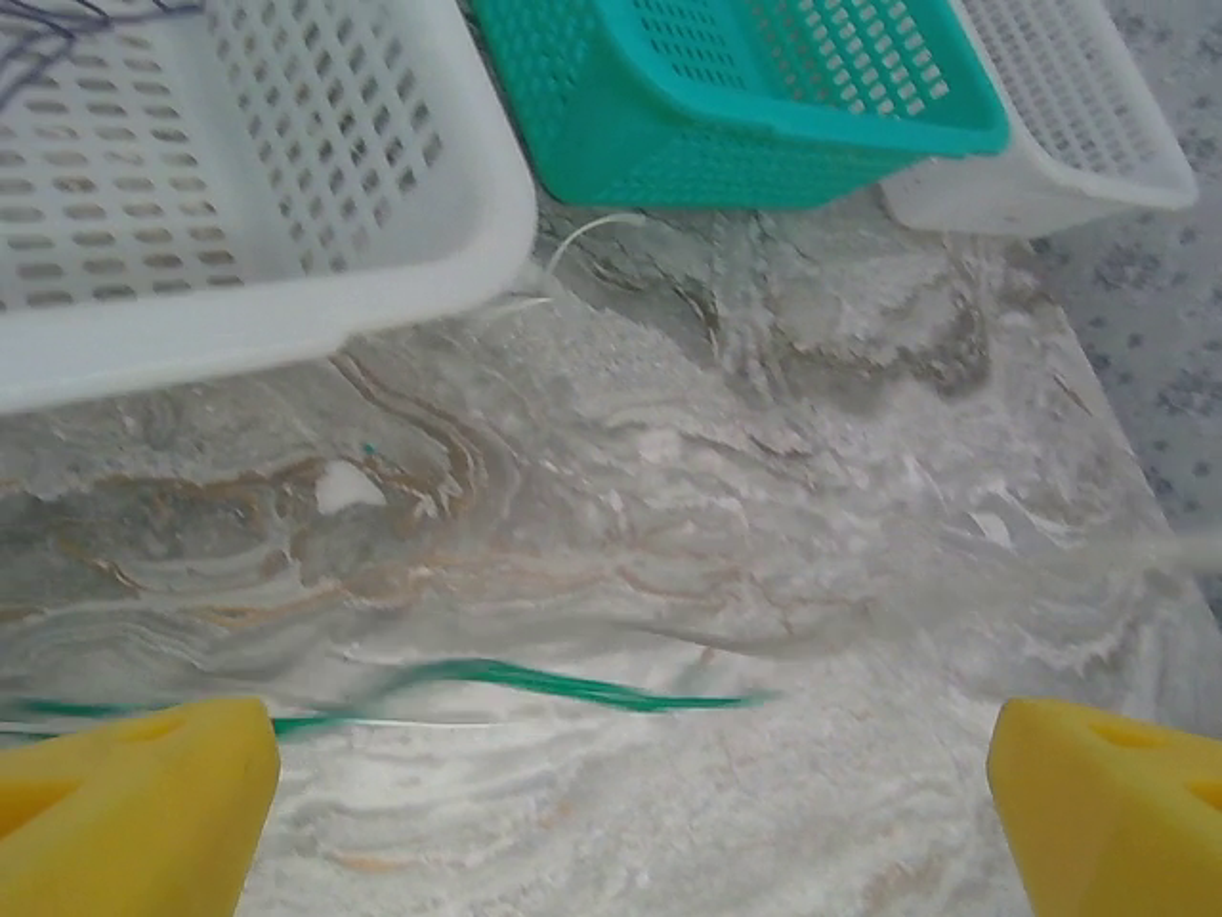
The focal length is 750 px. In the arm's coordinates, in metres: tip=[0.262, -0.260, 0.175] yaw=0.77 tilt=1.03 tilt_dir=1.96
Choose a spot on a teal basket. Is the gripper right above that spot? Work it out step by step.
Teal basket: pixel (652, 104)
Going straight down, the gripper lands at: (340, 794)
Offset right in the image ≈ 0.044 m
Offset up in the image ≈ 0.211 m
Image right, in the arm's axes = (cos(yaw), sin(yaw)) = (cos(0.77), sin(0.77)) = (0.718, 0.696)
Image up, in the arm's axes = (-sin(yaw), cos(yaw)) = (-0.696, 0.718)
Move = offset right × image right + offset up × image up = 0.044 × (0.718, 0.696) + 0.211 × (-0.696, 0.718) = (-0.115, 0.182) m
Goal = tip + move = (0.262, -0.260) + (-0.115, 0.182) = (0.147, -0.078) m
Length of the move = √((-0.115)² + 0.182²) = 0.215 m
Lined up (within 0.02 m)? 0.215 ≥ 0.02, so no
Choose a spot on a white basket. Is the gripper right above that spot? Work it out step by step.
White basket: pixel (243, 186)
Going straight down, the gripper lands at: (340, 794)
Offset right in the image ≈ -0.068 m
Offset up in the image ≈ 0.186 m
Image right, in the arm's axes = (cos(yaw), sin(yaw)) = (cos(0.77), sin(0.77)) = (0.718, 0.696)
Image up, in the arm's axes = (-sin(yaw), cos(yaw)) = (-0.696, 0.718)
Move = offset right × image right + offset up × image up = -0.068 × (0.718, 0.696) + 0.186 × (-0.696, 0.718) = (-0.178, 0.086) m
Goal = tip + move = (0.262, -0.260) + (-0.178, 0.086) = (0.084, -0.174) m
Length of the move = √((-0.178)² + 0.086²) = 0.198 m
Lined up (within 0.02 m)? 0.198 ≥ 0.02, so no
